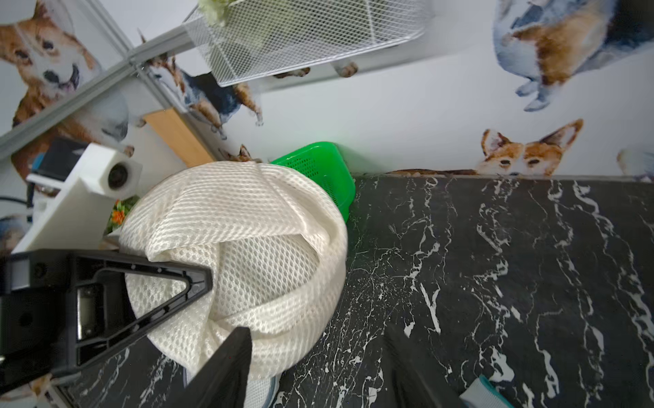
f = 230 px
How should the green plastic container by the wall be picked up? Grip it by its rim and lift it gently, keeping it level in case something is inside.
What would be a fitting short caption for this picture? Robot gripper holding white mesh fabric
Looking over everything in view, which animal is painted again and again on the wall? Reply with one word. Dog
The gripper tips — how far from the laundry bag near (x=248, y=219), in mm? ~103 millimeters
